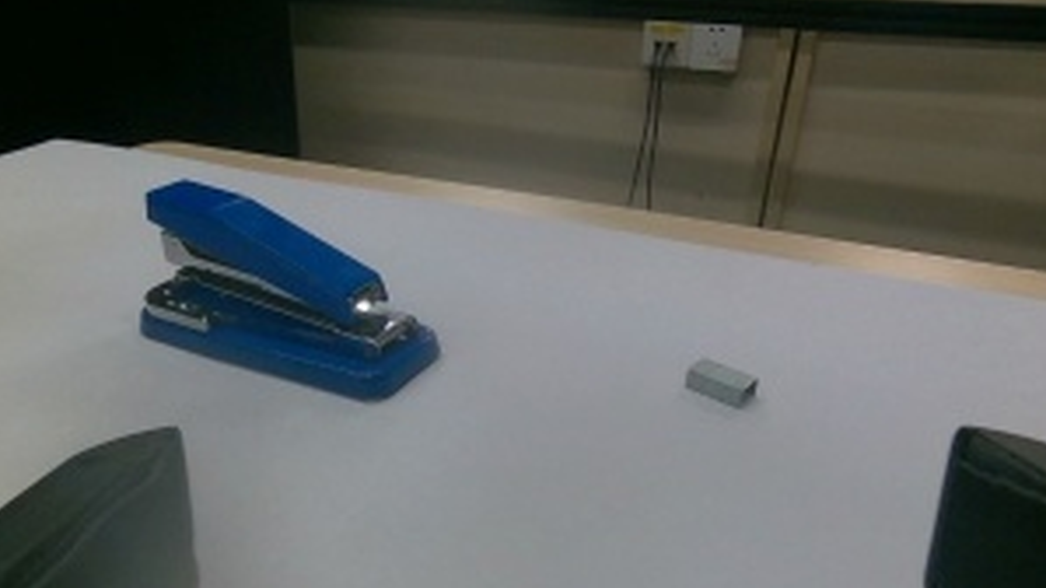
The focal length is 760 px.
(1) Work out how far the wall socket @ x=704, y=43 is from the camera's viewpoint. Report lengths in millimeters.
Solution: 1344 millimeters
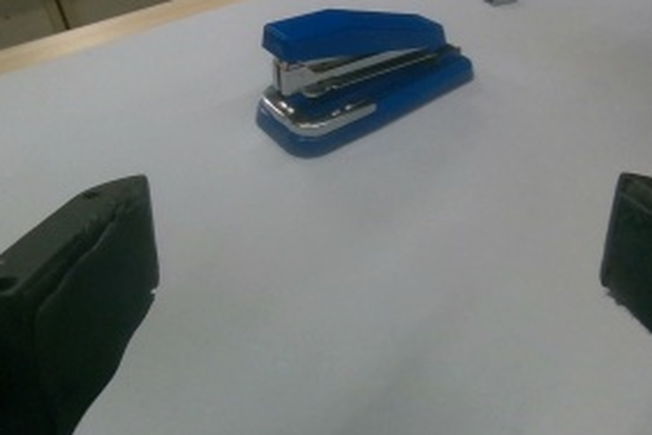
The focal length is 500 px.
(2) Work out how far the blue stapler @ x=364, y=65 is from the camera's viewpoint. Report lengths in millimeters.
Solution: 277 millimeters
